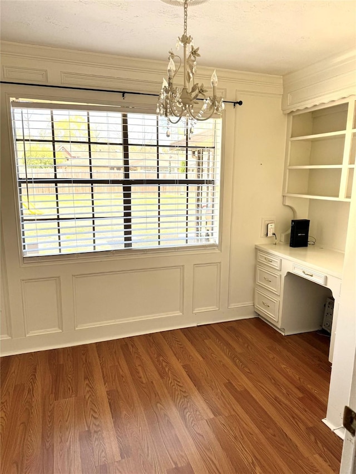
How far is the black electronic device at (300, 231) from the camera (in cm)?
336.3
